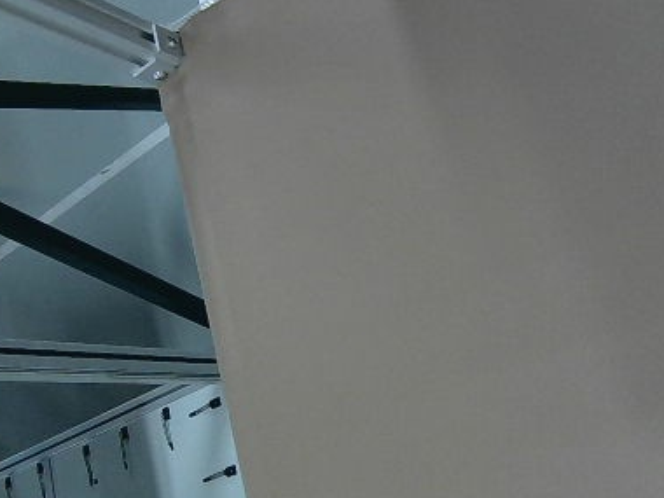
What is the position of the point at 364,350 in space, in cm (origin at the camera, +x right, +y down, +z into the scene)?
(1.7, 5.3, 42.0)

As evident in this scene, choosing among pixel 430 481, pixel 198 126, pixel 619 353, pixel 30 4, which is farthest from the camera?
pixel 198 126

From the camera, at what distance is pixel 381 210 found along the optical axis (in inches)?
16.79

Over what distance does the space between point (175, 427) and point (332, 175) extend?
102.7 centimetres

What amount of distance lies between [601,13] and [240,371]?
0.875 feet

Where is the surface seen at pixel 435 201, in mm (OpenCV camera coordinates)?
(52, -23, 406)

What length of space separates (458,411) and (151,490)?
3.708 ft

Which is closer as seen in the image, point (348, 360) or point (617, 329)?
point (617, 329)

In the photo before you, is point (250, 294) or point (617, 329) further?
point (250, 294)

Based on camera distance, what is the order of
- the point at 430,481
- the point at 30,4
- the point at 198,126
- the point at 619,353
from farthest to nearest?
the point at 198,126 → the point at 30,4 → the point at 430,481 → the point at 619,353

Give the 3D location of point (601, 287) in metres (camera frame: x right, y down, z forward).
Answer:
(0.116, 0.017, 0.349)

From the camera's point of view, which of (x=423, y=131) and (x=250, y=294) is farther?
(x=250, y=294)

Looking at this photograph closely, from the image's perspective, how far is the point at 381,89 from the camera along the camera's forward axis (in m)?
0.439

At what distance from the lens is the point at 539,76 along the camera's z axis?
384mm

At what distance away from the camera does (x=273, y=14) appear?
503 millimetres

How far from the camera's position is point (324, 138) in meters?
0.459

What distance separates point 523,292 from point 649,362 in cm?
6.4

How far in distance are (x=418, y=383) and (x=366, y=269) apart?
67mm

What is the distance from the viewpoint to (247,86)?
1.664ft

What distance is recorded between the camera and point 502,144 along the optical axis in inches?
15.32

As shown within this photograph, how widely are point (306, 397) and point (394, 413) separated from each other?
5.6 centimetres

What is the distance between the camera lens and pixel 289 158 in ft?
1.556

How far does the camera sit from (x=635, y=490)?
1.069 ft
